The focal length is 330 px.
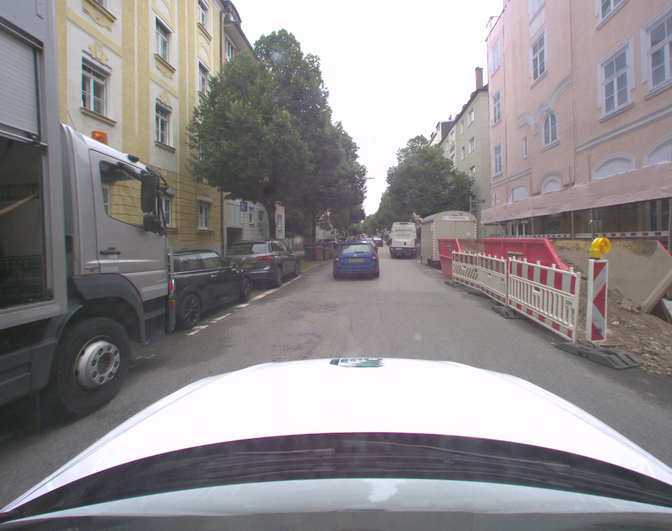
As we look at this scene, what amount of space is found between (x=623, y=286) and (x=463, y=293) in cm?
353

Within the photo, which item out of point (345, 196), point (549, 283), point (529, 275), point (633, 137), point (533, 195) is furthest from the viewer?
point (345, 196)

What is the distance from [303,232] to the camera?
46599 mm

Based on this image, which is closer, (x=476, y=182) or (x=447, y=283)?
(x=447, y=283)

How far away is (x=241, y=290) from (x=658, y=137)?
499 inches

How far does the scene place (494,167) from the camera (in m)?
21.3

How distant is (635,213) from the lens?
1124 cm

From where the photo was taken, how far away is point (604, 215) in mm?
13133

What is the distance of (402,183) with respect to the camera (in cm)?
2872

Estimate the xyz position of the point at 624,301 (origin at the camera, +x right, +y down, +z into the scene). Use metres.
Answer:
(5.01, 0.62, 5.49)

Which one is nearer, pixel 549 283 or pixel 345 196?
pixel 549 283

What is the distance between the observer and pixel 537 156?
1565 cm

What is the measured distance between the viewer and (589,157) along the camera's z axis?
11.9 meters

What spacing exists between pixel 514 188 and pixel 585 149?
6.42 meters

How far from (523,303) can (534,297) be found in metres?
0.40

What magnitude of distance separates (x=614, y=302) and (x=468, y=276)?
404cm

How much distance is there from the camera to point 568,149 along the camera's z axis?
1317cm

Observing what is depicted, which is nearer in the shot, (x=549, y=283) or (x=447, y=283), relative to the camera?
(x=549, y=283)

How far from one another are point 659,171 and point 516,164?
10.5m

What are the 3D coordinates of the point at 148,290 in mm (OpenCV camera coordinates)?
(-2241, 288, 4071)

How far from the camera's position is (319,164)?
48.6 ft

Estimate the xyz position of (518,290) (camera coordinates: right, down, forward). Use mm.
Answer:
(3453, 464, 6052)

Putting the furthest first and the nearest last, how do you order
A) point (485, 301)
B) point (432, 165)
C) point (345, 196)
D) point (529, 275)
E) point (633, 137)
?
1. point (432, 165)
2. point (345, 196)
3. point (633, 137)
4. point (485, 301)
5. point (529, 275)
